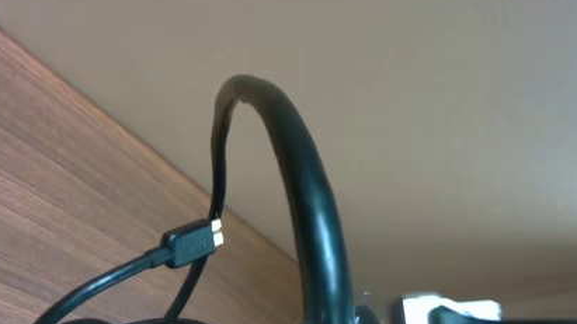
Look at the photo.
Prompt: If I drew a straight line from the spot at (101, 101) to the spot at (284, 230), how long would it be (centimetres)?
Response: It's about 35.0 centimetres.

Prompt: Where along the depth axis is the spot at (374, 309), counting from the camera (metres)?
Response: Around 1.008 metres.

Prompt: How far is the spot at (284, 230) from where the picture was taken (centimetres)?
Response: Around 78.1 centimetres.

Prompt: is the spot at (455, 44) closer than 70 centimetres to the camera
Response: Yes

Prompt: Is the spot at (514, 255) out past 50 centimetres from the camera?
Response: Yes

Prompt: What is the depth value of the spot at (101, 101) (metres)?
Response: About 0.585 metres from the camera.

